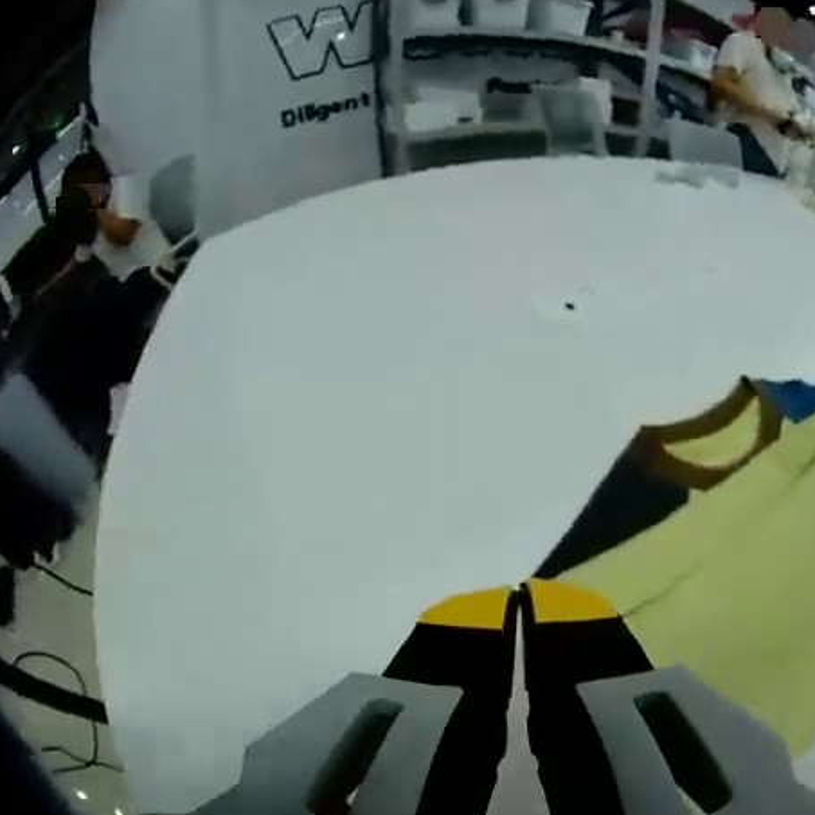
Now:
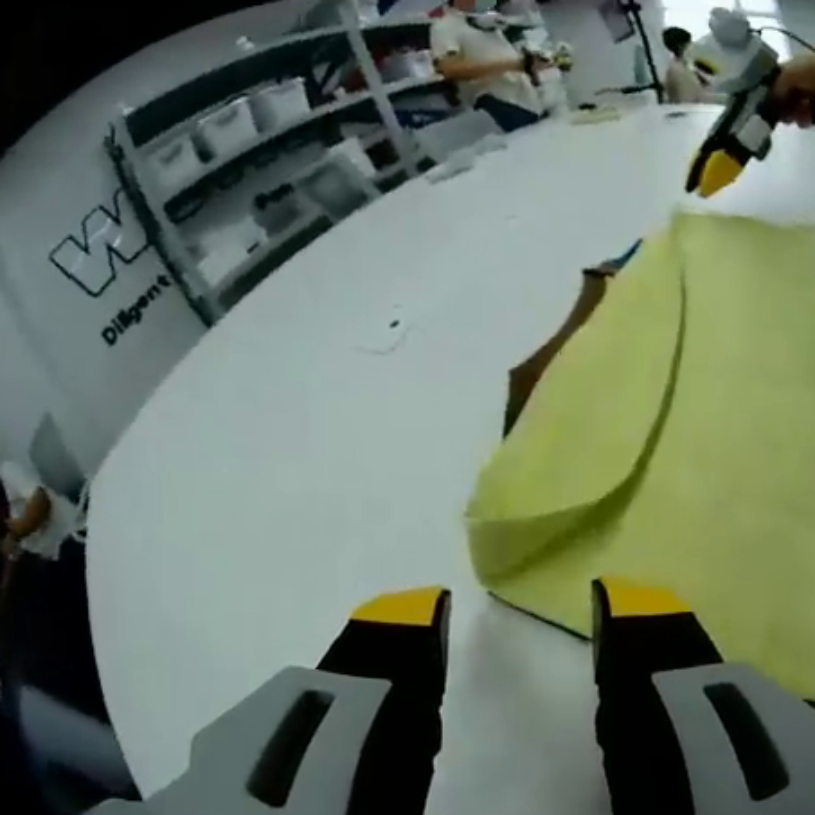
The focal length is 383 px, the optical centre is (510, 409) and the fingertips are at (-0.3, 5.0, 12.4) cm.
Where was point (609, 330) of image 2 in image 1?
[733, 449]
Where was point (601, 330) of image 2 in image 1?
[726, 448]
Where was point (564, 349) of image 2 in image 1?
[692, 442]
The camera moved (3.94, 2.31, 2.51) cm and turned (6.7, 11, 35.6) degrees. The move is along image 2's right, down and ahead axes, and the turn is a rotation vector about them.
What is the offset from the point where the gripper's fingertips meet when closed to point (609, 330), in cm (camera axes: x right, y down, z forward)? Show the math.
In image 1: (733, 449)
Lens distortion: too large to triangulate
Depth by eye ~ 21.6 cm
Right of the camera ~ 5.8 cm
Down from the camera ~ -4.7 cm
From the fingertips = (right, down, depth) - fingertips = (5.8, -4.7, 21.6) - (-0.3, 5.0, 12.4) = (6.1, -9.7, 9.2) cm
If I closed now, would that point be between the fingertips? no
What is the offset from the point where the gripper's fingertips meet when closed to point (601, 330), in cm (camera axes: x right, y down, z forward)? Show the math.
In image 1: (726, 448)
Lens distortion: too large to triangulate
Depth by eye ~ 21.8 cm
Right of the camera ~ 5.4 cm
Down from the camera ~ -4.7 cm
From the fingertips = (right, down, depth) - fingertips = (5.4, -4.7, 21.8) - (-0.3, 5.0, 12.4) = (5.7, -9.7, 9.4) cm
If I closed now, would that point be between the fingertips? no
